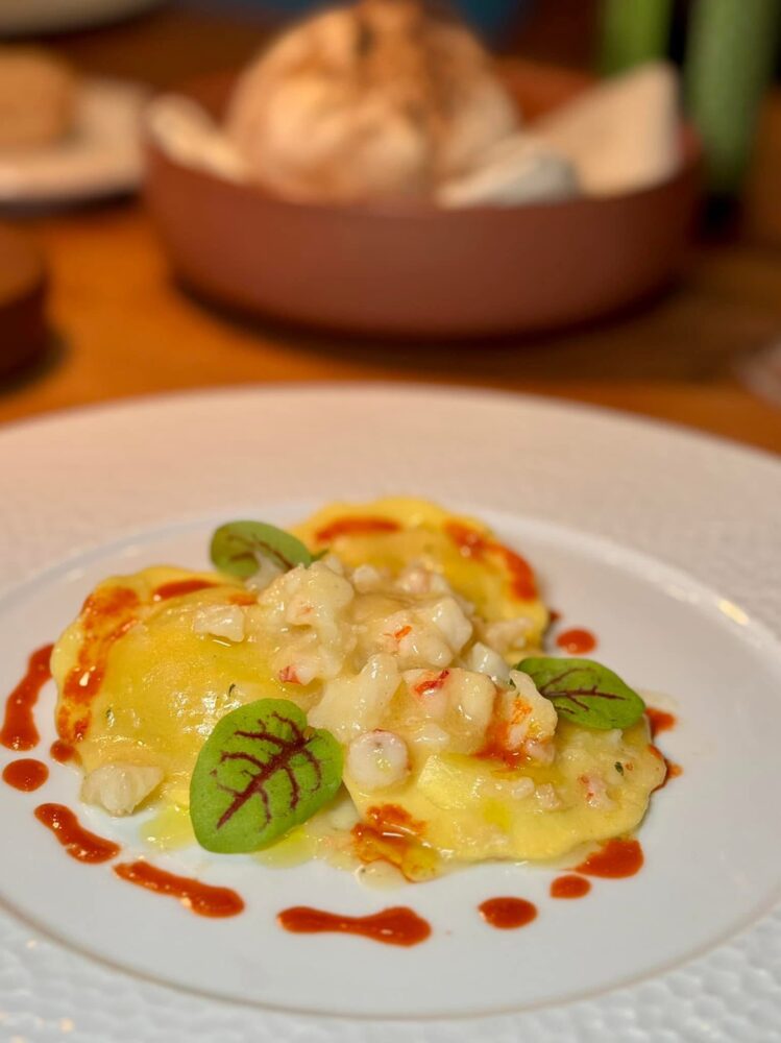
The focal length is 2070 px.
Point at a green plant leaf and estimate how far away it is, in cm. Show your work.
Position in the image: (261, 776)
Edge pixels: (197, 839), (313, 728)
Span in pixels = √((313 − 197)² + (839 − 728)²) = 161 px
True span ≈ 3.5 cm
Distance = focal length × true span / span in pixels = 2070 × 3.5 / 161 = 45.0 cm
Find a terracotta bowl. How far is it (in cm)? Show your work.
Position in the image: (421, 246)
Edge pixels: (163, 242), (684, 246)
Span in pixels = √((684 − 163)² + (246 − 242)²) = 521 px
True span ≈ 17.7 cm
Distance = focal length × true span / span in pixels = 2070 × 17.7 / 521 = 70.3 cm
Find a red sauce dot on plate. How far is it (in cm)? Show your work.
Position in the image: (360, 925)
Edge pixels: (276, 918), (431, 929)
Span in pixels = √((431 − 276)² + (929 − 918)²) = 155 px
True span ≈ 3.3 cm
Distance = focal length × true span / span in pixels = 2070 × 3.3 / 155 = 44.1 cm
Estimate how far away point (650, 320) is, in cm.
78.2
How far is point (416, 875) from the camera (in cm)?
45.4
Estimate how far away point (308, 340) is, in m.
0.757
